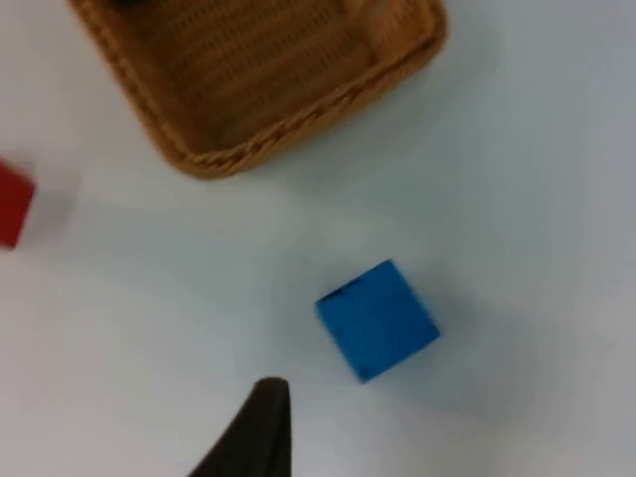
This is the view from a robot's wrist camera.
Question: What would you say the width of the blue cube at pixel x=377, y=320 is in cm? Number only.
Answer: 5.0

